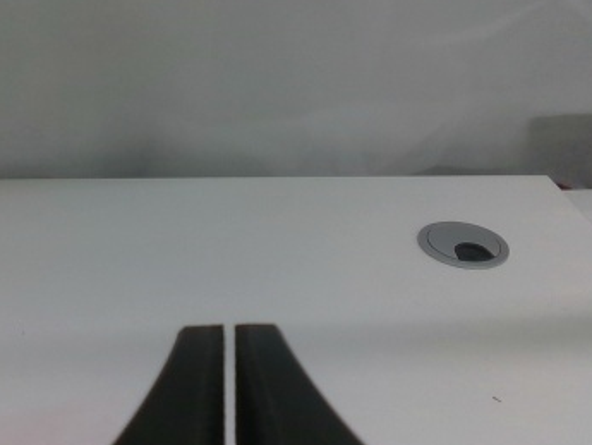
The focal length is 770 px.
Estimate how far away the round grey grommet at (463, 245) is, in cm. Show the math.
Actual size ~ 5.7 cm
Edges: (418, 238), (508, 252)
Size in pixels = sqrt((508 - 418)**2 + (252 - 238)**2) = 91 px
Depth = focal length * actual size / size in pixels = 770 * 5.7 / 91 = 48.2 cm
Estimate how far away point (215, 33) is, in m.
0.57
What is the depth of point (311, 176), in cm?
64.3
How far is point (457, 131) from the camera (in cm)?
64.6
